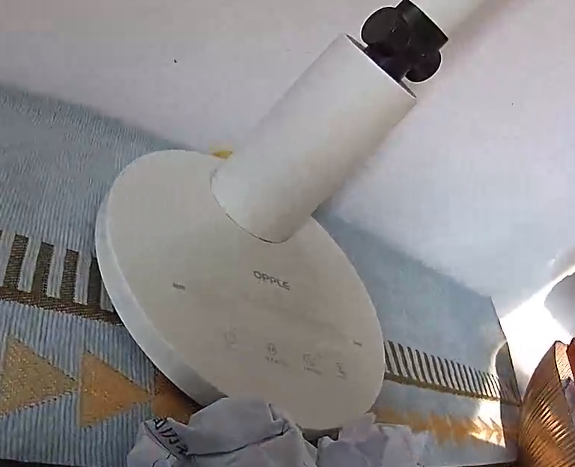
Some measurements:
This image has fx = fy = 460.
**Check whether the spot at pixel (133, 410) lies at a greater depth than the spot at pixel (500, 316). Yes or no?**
no

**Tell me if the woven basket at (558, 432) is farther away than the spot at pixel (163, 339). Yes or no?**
yes

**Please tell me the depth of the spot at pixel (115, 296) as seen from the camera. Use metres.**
0.147

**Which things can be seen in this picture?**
There is a white stand with a round base and a black joint, a patterned cloth, some crumpled white material, part of a woven basket and a pale wall.

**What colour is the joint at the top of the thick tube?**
The joint is black.

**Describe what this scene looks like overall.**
A white lamp-like stand with a round base and a thick tube sits on a patterned cloth against a pale wall. Crumpled white material lies in front of the base, and part of a woven basket shows at the right edge. Bright light falls on the right side of the scene.

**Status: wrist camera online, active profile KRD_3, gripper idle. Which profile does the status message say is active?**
The active profile is KRD_3.

